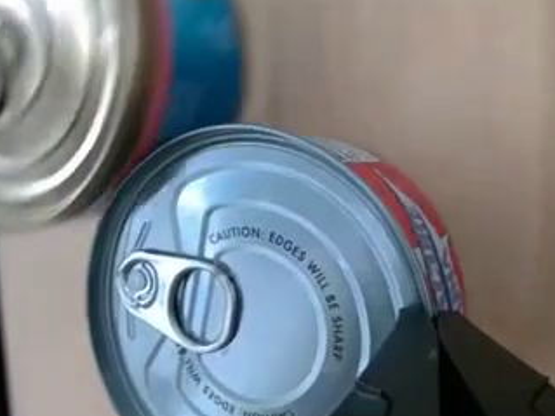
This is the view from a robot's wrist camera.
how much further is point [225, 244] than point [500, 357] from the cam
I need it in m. Roughly 0.039 m farther from the camera.
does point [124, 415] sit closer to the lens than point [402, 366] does No.
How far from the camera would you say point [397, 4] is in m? It's about 0.121 m away.
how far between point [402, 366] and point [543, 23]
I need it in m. I get 0.074 m.
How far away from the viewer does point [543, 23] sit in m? Around 0.106 m.
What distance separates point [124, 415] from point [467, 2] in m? Approximately 0.112 m.
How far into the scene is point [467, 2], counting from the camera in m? Point [467, 2] sits about 0.113 m away.
